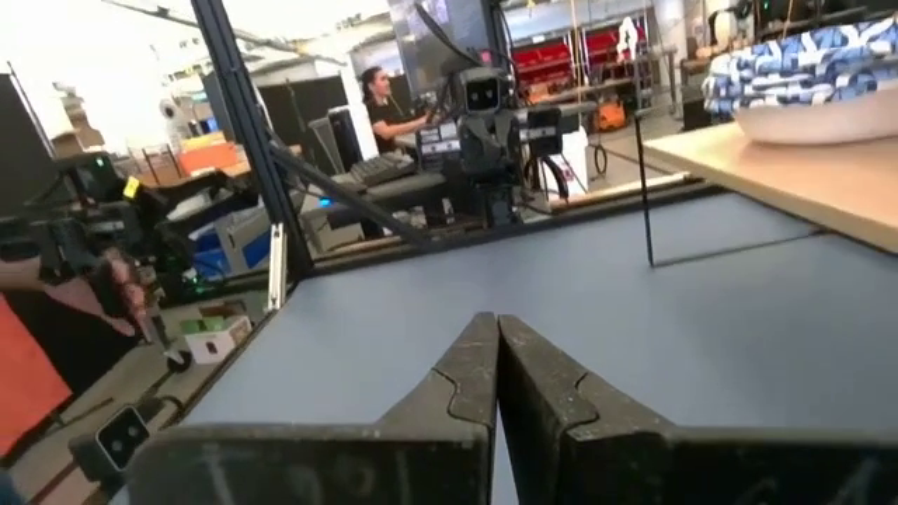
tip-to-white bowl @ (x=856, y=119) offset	right 27.1 centimeters; up 3.5 centimeters; forward 23.0 centimeters
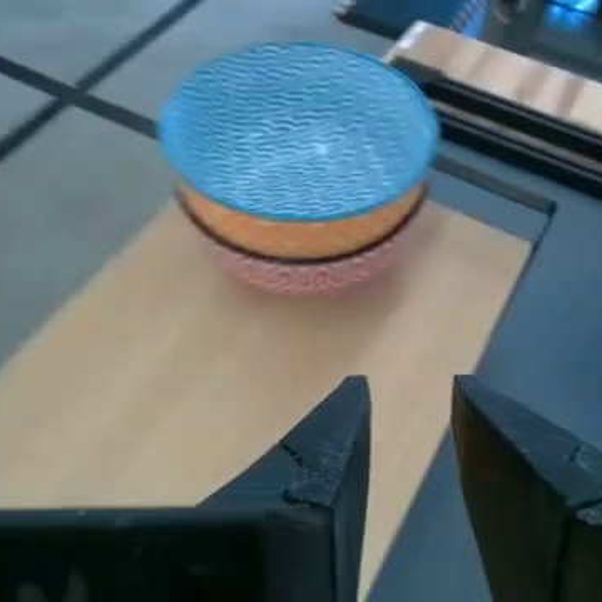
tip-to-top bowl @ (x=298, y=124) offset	left 4.1 centimeters; up 4.9 centimeters; forward 18.1 centimeters
